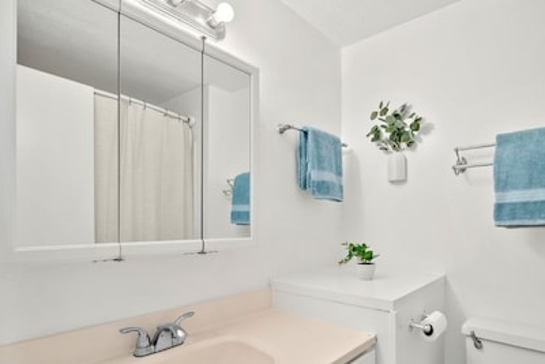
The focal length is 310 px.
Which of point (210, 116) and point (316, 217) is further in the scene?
point (316, 217)

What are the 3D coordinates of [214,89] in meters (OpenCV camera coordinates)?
(-0.20, -0.34, 1.30)

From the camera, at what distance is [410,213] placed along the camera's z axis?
161 cm

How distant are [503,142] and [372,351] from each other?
3.47ft

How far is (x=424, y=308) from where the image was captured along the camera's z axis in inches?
47.1

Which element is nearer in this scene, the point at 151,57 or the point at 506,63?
the point at 151,57

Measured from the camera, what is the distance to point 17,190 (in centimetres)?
87

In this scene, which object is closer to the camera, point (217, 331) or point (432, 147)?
point (217, 331)

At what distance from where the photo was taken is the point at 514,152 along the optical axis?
119 cm

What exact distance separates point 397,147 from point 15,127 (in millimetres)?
1549

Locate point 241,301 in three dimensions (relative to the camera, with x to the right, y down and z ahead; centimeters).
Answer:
(-12, 52, 130)

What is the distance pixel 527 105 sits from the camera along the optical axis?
1.30m

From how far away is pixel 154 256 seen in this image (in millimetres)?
1112

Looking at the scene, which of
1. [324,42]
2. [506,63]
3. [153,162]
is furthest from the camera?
[324,42]

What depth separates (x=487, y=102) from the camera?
4.69 feet

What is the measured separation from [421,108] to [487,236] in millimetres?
776

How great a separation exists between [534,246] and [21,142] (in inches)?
72.5

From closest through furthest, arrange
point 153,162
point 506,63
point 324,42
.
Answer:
point 153,162 → point 506,63 → point 324,42

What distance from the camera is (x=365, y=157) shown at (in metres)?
1.86

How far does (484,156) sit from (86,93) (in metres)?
1.61

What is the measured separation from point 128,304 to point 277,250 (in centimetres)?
68

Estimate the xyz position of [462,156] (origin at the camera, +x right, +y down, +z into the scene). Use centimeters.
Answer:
(99, -13, 147)

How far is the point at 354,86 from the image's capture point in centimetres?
199
